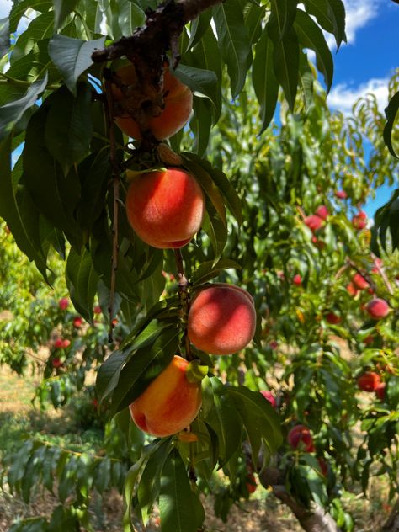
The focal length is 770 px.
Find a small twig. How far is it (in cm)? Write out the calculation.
Location: (117, 200)
Edges: (104, 69), (112, 339)
Size in pixels = sqrt((112 - 104)^2 + (339 - 69)^2) = 270 px
Actual size ≈ 22.2 cm
Depth = focal length * actual size / size in pixels = 770 * 22.2 / 270 = 63.3 cm
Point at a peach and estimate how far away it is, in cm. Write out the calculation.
Location: (167, 401)
Edges: (146, 431), (188, 362)
Size in pixels = sqrt((188 - 146)^2 + (431 - 362)^2) = 81 px
Actual size ≈ 7.4 cm
Depth = focal length * actual size / size in pixels = 770 * 7.4 / 81 = 70.3 cm
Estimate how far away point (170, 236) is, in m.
0.686
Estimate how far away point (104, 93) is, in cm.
64.5
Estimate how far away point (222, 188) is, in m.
0.724
